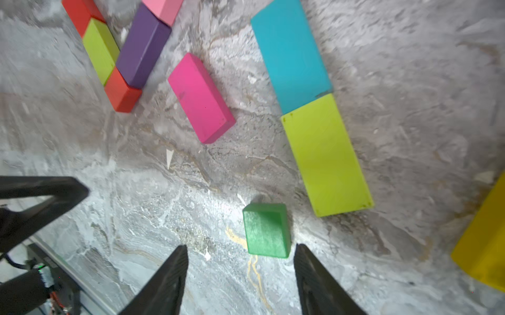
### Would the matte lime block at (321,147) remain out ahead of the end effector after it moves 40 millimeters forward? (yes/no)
no

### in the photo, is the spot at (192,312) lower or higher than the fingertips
lower

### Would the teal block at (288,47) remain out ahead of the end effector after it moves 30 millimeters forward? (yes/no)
yes

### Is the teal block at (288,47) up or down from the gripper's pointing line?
up

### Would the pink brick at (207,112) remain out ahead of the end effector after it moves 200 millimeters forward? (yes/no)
no

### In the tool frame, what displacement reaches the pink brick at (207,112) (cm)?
left: 2.7 centimeters / up: 5.6 centimeters / forward: 6.8 centimeters

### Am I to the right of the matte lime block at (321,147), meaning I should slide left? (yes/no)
no

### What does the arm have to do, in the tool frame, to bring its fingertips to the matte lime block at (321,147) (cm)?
right: 4.4 centimeters / up: 4.7 centimeters / forward: 2.9 centimeters

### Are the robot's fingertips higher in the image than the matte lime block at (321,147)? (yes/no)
no

